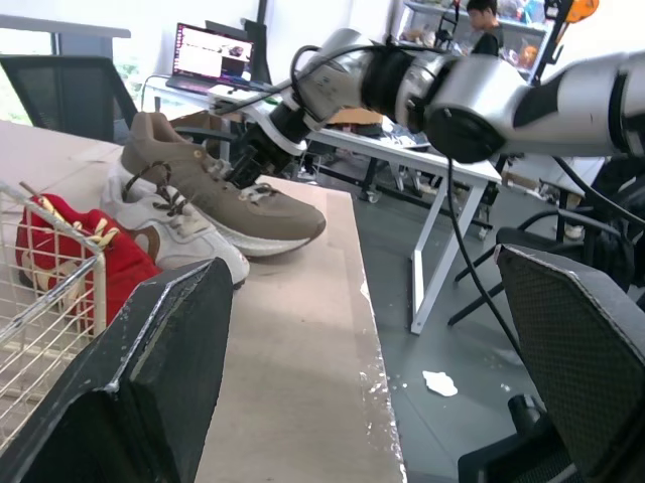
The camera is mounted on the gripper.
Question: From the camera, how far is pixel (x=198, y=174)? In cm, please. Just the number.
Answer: 41.9

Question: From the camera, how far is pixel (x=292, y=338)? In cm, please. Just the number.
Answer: 33.6

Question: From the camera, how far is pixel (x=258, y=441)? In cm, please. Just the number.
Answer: 24.5

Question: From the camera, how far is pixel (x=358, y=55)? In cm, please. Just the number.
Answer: 35.5

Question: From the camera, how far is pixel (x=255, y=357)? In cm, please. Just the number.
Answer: 30.8

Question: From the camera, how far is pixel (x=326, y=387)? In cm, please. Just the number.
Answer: 29.7

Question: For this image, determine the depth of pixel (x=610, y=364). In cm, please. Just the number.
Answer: 6.2

